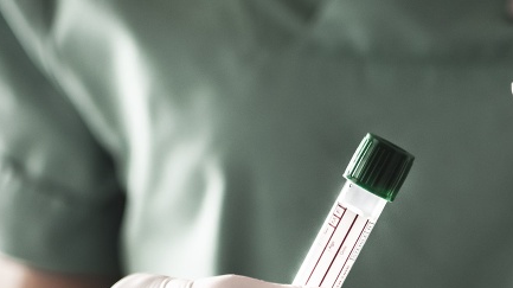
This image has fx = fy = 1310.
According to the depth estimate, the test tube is 0.465 meters from the camera.
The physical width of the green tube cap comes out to 0.019 meters.
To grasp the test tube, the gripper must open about 0.016 meters.
